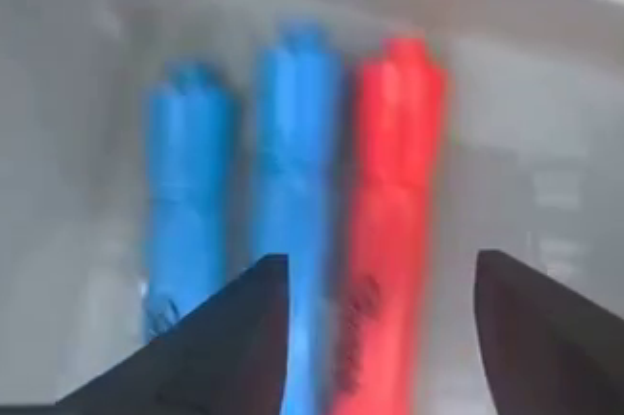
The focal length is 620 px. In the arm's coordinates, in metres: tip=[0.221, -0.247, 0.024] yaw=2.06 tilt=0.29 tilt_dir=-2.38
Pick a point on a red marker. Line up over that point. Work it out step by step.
Red marker: pixel (387, 186)
Spot straight below the gripper: (386, 259)
Error right in the picture ~ 0.000 m
Error up in the picture ~ 0.015 m
Picture right, in the arm's axes = (cos(yaw), sin(yaw)) = (cos(2.06), sin(2.06)) = (-0.470, 0.883)
Picture up, in the arm's axes = (-sin(yaw), cos(yaw)) = (-0.883, -0.470)
Move = error right * picture right + error up * picture up = 0.000 * (-0.470, 0.883) + 0.015 * (-0.883, -0.470) = (-0.013, -0.007) m
Target = tip + move = (0.221, -0.247) + (-0.013, -0.007) = (0.208, -0.254) m
Distance to move = sqrt((-0.013)**2 + (-0.007)**2) = 0.015 m
Lined up already (within 0.02 m)? 0.015 < 0.02, so yes
